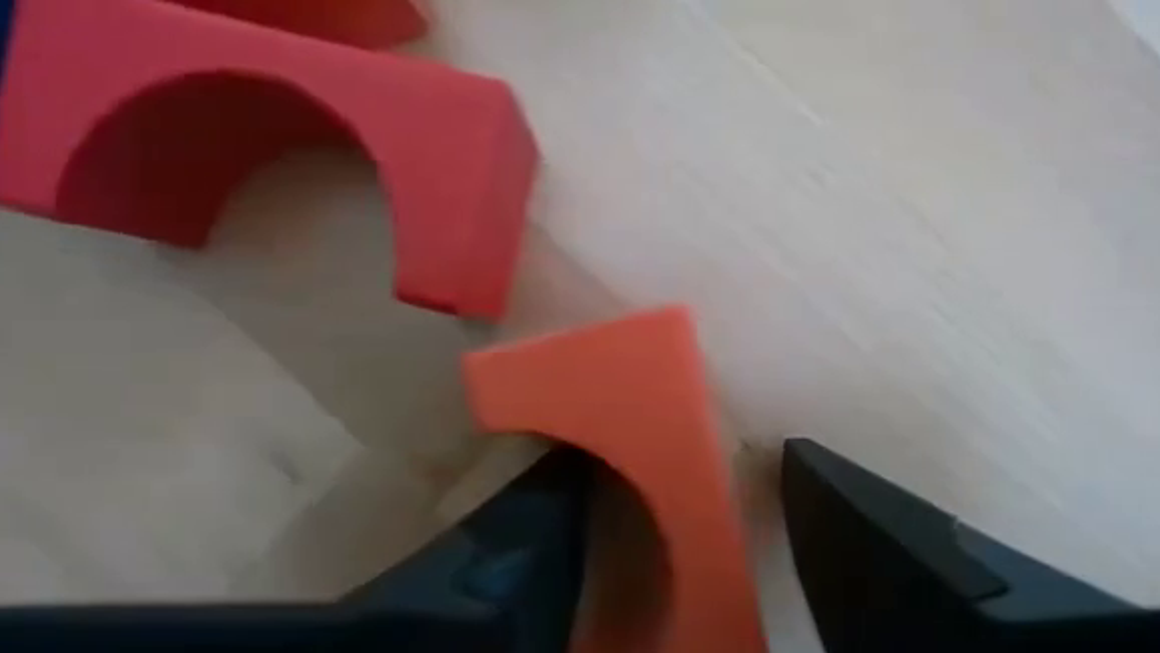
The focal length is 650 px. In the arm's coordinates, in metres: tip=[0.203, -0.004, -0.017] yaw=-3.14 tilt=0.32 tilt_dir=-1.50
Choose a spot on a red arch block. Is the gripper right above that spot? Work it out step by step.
Red arch block: at (163, 93)
Going straight down, the gripper lands at: (693, 469)
Offset right in the picture ≈ -0.065 m
Offset up in the picture ≈ 0.051 m
Picture right, in the arm's axes = (cos(yaw), sin(yaw)) = (cos(-3.14), sin(-3.14)) = (-1.000, -0.002)
Picture up, in the arm's axes = (-sin(yaw), cos(yaw)) = (0.002, -1.000)
Move = offset right × picture right + offset up × picture up = -0.065 × (-1.000, -0.002) + 0.051 × (0.002, -1.000) = (0.065, -0.051) m
Target = tip + move = (0.203, -0.004) + (0.065, -0.051) = (0.268, -0.055) m
Length of the move = √(0.065² + (-0.051)²) = 0.083 m
Lined up (within 0.02 m)? 0.083 ≥ 0.02, so no
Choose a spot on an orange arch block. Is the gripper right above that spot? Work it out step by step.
Orange arch block: at (596, 387)
Going straight down, the gripper lands at: (693, 469)
Offset right in the picture ≈ -0.014 m
Offset up in the picture ≈ 0.017 m
Picture right, in the arm's axes = (cos(yaw), sin(yaw)) = (cos(-3.14), sin(-3.14)) = (-1.000, -0.002)
Picture up, in the arm's axes = (-sin(yaw), cos(yaw)) = (0.002, -1.000)
Move = offset right × picture right + offset up × picture up = -0.014 × (-1.000, -0.002) + 0.017 × (0.002, -1.000) = (0.014, -0.017) m
Target = tip + move = (0.203, -0.004) + (0.014, -0.017) = (0.217, -0.021) m
Length of the move = √(0.014² + (-0.017)²) = 0.022 m
Lined up (within 0.02 m)? 0.022 ≥ 0.02, so no
